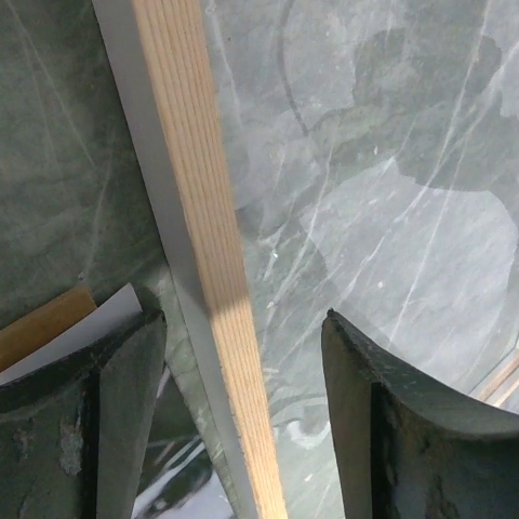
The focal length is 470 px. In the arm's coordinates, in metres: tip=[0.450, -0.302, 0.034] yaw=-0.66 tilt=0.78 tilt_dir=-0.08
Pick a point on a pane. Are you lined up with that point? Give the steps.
Pane: pixel (404, 105)
Going straight down, the gripper lands at: (236, 314)
Offset right in the picture ~ 0.093 m
Offset up in the picture ~ 0.055 m
Picture right, in the arm's axes = (cos(yaw), sin(yaw)) = (cos(-0.66), sin(-0.66)) = (0.790, -0.613)
Picture up, in the arm's axes = (-sin(yaw), cos(yaw)) = (0.613, 0.790)
Move = offset right * picture right + offset up * picture up = 0.093 * (0.790, -0.613) + 0.055 * (0.613, 0.790) = (0.107, -0.014) m
Goal = tip + move = (0.450, -0.302) + (0.107, -0.014) = (0.557, -0.316) m
Distance to move = sqrt(0.107**2 + (-0.014)**2) = 0.108 m
Lined up (within 0.02 m)? 0.108 >= 0.02, so no
